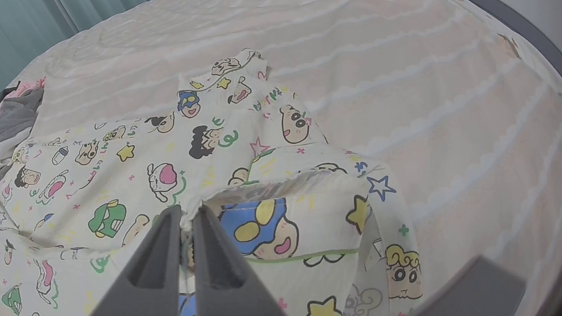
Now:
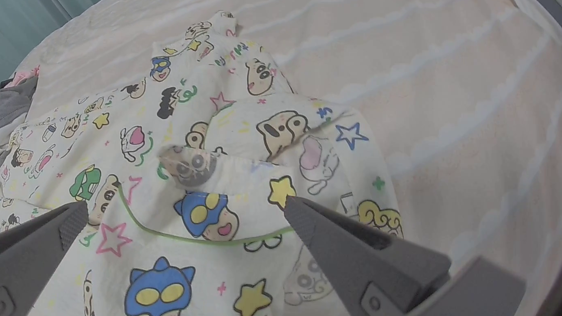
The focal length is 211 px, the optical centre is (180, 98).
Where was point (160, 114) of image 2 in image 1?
[193, 153]
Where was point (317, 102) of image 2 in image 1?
[353, 155]
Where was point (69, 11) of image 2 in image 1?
[76, 23]
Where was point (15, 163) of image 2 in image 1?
[19, 183]
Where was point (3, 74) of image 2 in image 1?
[4, 80]
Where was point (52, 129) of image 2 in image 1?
[64, 152]
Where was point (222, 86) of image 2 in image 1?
[259, 131]
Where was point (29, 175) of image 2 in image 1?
[37, 200]
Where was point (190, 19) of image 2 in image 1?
[214, 53]
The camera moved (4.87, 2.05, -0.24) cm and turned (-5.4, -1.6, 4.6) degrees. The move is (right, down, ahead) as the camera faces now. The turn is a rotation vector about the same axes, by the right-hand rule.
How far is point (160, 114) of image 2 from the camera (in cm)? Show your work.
Match in image 1: (193, 153)
Lens distortion: small
Without the rotation = (193, 153) rotated by (5.4, 1.6, -4.6) degrees = (202, 131)
Parallax in x = 202 - 160 = 42 px
Pixels from centre = 202 - 180 = 22 px
Depth = (focal length · move right - pixels from centre · move ahead) / parallax = (211 · 4.87 - 22 · (-0.24)) / 42 = (1027.57 - (-5.28)) / 42 = 1032.85 / 42 = 24.6 cm
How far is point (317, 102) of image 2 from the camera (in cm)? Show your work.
Match in image 1: (353, 155)
Lens distortion: too large to triangulate
Estimated depth ≈ 14.9 cm
